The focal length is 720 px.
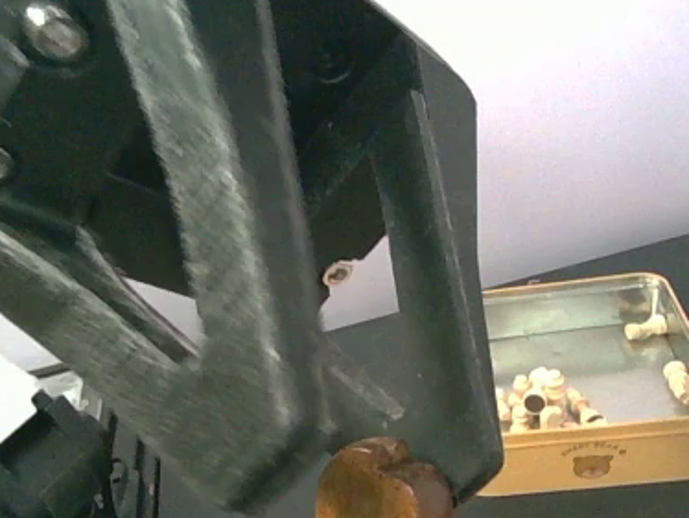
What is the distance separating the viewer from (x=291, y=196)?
0.077 m

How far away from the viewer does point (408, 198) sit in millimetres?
114

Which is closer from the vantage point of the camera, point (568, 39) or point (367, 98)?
point (367, 98)

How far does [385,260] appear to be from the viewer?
2.540 ft

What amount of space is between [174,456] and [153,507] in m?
0.519

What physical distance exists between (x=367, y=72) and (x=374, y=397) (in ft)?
0.197

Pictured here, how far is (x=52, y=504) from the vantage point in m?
0.419

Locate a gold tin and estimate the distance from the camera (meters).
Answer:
(605, 447), 0.463 meters

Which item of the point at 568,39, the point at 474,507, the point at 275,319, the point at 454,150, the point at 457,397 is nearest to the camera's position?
the point at 275,319

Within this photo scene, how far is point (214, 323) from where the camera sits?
74mm

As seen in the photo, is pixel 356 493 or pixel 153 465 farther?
pixel 153 465

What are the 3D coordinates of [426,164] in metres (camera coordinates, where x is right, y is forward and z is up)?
(0.013, 0.113, 0.014)

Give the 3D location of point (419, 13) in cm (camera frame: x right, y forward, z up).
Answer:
(6.8, 68.0, 22.3)

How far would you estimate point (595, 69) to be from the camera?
2.400 feet

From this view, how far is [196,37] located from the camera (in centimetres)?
7.8

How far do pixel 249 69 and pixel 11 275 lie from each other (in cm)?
4.3

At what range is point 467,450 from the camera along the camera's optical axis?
0.298 feet

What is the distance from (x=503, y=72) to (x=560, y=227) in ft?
0.618
